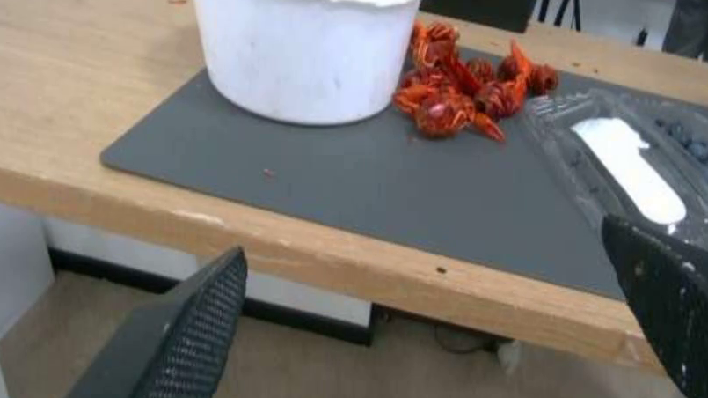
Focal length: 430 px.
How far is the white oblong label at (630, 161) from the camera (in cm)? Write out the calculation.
Physical size ~ 11.7 cm
Edge pixels: (595, 119), (680, 220)
Size in the image = sqrt((680 - 595)**2 + (220 - 119)**2) = 132 px
Depth = focal length * physical size / size in the image = 430 * 11.7 / 132 = 38.1 cm
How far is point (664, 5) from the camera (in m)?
2.782
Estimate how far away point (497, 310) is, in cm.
25.8
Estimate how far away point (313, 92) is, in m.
0.349
